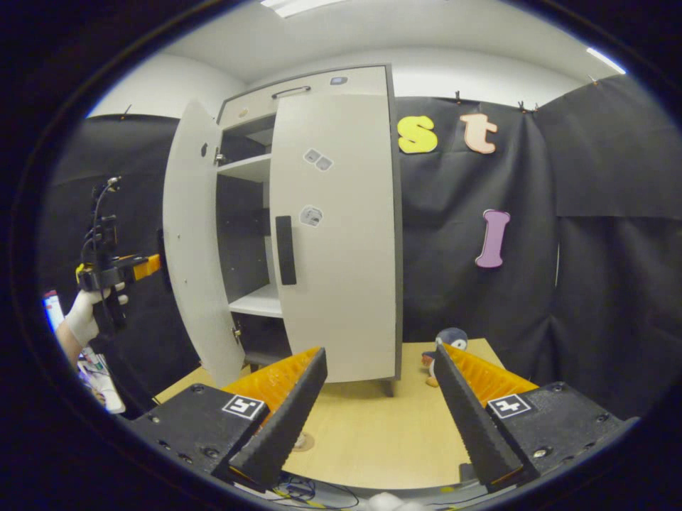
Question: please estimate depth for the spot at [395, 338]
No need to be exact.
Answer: 520 mm

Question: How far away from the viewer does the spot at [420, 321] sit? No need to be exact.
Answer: 984 mm

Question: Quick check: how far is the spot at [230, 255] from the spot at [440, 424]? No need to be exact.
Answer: 877 mm

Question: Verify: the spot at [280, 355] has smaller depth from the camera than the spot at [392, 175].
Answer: No

